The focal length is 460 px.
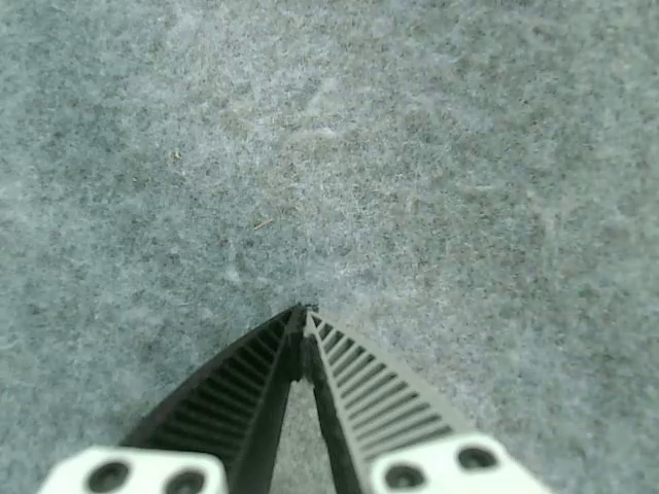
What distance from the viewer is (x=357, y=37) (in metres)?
0.145

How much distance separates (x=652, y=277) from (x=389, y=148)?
0.085 meters

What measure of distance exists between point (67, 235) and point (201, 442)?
0.291 ft

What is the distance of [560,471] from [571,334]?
0.038 m

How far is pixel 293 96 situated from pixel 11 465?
0.442ft

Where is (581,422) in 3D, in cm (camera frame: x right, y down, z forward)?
(7.1, 5.0, 13.1)

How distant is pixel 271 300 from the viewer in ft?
0.446

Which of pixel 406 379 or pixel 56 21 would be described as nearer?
pixel 406 379

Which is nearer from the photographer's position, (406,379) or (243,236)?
(406,379)

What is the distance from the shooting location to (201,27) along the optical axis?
146mm

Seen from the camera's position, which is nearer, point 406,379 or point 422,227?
point 406,379

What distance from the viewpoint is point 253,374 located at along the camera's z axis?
3.91 inches

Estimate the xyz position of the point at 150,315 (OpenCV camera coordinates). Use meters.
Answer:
(-0.052, 0.020, 0.136)

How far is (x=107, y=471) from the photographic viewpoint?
68mm

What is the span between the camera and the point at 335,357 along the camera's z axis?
10.4 centimetres

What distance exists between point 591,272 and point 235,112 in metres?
0.116

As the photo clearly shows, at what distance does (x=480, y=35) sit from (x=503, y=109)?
2.5 cm

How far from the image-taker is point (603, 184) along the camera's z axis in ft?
0.455

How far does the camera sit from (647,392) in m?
0.132

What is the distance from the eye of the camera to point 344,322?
134mm

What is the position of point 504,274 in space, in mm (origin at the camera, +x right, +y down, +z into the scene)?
(51, 8, 136)
